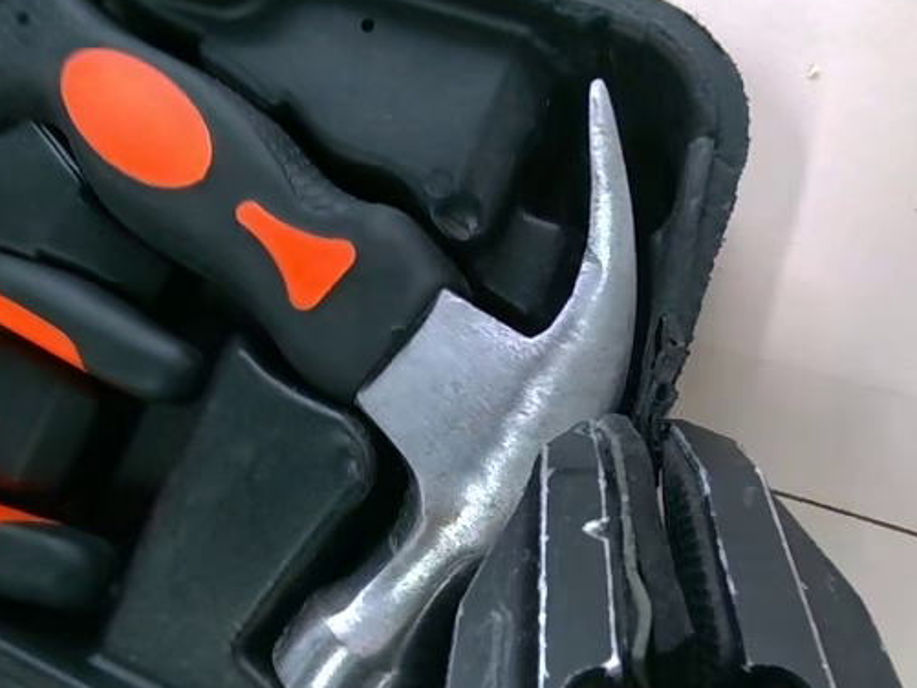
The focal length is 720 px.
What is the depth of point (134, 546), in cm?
11.5
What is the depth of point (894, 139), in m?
0.143
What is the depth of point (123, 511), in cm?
11.9
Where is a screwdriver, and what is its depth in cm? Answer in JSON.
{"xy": [337, 273], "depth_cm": 10.8}
